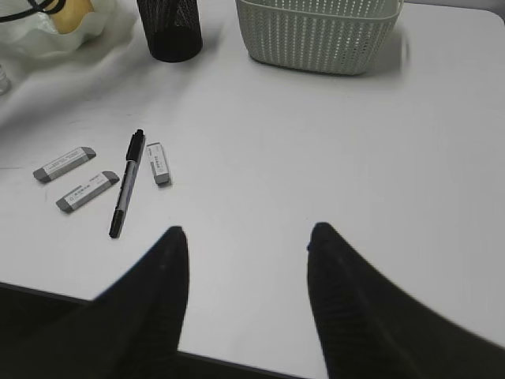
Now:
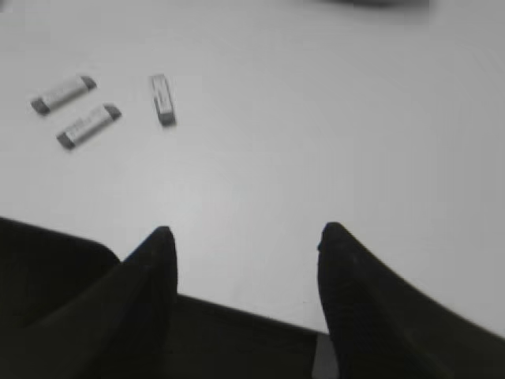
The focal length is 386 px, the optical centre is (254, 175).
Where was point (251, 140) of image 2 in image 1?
[244, 195]
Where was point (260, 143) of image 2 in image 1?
[253, 198]
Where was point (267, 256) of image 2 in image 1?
[266, 307]
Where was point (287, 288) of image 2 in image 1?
[288, 340]
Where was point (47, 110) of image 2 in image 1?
[48, 179]
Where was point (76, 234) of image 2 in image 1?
[74, 297]
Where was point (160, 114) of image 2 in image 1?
[156, 176]
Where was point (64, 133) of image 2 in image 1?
[64, 199]
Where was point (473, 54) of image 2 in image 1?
[442, 109]
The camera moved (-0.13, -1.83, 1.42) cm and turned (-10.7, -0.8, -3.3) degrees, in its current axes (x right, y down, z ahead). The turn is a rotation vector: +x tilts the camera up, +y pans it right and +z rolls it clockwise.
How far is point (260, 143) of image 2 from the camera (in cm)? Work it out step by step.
Same point in image 1: (253, 198)
Lens distortion: small
Corrected for the turn = (253, 198) rotated by (10.7, 0.8, 3.3) degrees = (259, 126)
Parallax in y = 126 - 143 = -17 px
Pixels from centre = 126 - 175 = -49 px
Depth = (focal length · move down - pixels from centre · move ahead) / parallax = (386 · (-1.83) - (-49) · 1.42) / (-17) = (-706.38 - (-69.58)) / (-17) = -636.8 / (-17) = 37.5 cm
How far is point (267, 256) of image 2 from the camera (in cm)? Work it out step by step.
Same point in image 1: (266, 307)
Lens distortion: small
Corrected for the turn = (266, 307) rotated by (10.7, 0.8, 3.3) degrees = (265, 231)
Parallax in y = 231 - 256 = -25 px
Pixels from centre = 231 - 175 = 56 px
Depth = (focal length · move down - pixels from centre · move ahead) / parallax = (386 · (-1.83) - 56 · 1.42) / (-25) = (-706.38 - 79.52) / (-25) = -785.9 / (-25) = 31.4 cm
